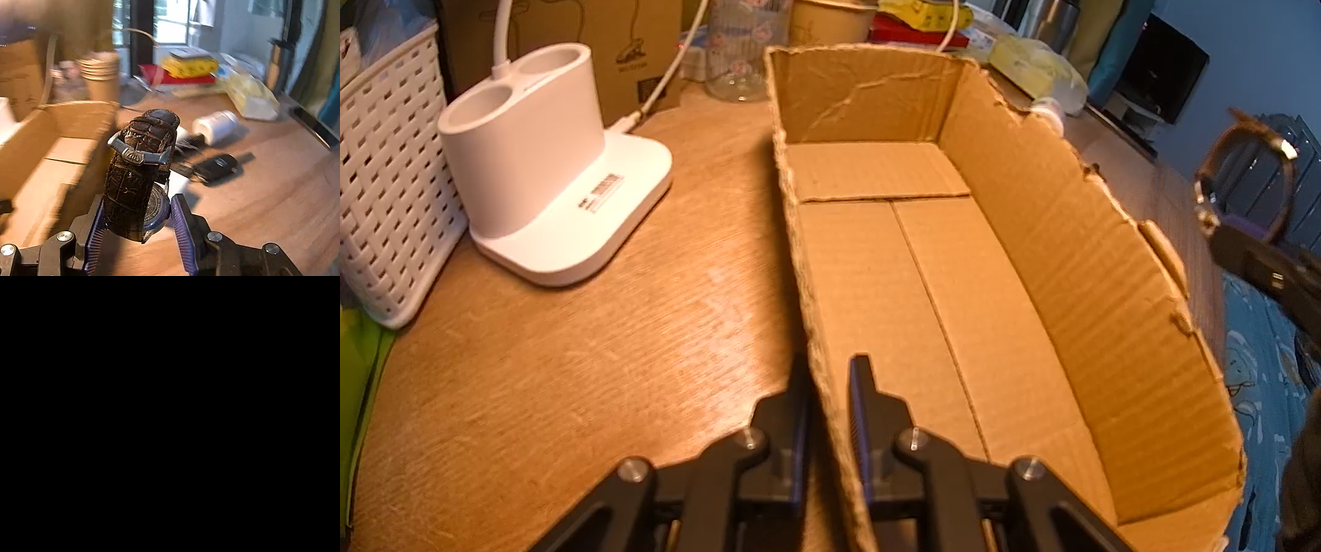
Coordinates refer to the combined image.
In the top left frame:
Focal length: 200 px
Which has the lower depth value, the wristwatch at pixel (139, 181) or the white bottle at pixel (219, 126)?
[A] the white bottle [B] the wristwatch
B
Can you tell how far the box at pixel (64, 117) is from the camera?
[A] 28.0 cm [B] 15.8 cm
A
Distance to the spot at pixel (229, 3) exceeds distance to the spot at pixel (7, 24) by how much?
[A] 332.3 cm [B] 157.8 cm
B
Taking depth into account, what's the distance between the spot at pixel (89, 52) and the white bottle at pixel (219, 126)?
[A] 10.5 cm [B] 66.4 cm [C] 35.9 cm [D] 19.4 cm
C
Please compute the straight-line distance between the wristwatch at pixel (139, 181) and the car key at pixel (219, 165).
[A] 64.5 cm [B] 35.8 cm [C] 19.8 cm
C
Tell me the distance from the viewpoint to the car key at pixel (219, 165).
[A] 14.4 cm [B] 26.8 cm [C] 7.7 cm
B
